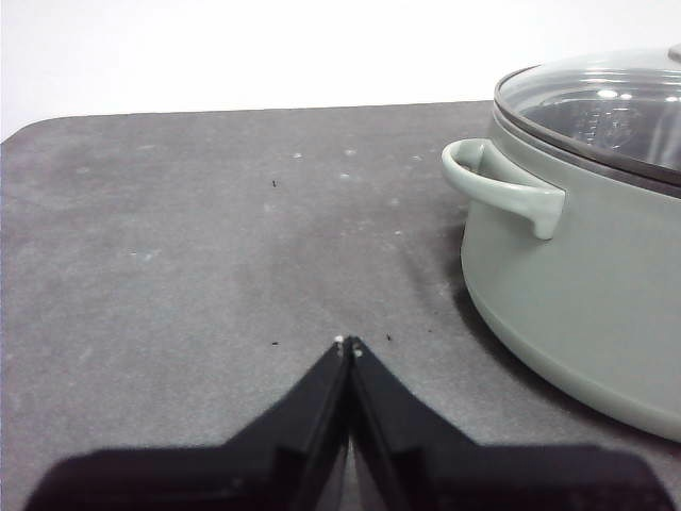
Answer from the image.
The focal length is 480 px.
Looking at pixel (431, 204) and the lidded pot at (580, 267), the camera sits closer to the lidded pot at (580, 267).
The additional distance from the camera to pixel (529, 211), beyond pixel (332, 405), is 11.7 cm.
Judging by eye, pixel (566, 230) is 21.4 cm from the camera.
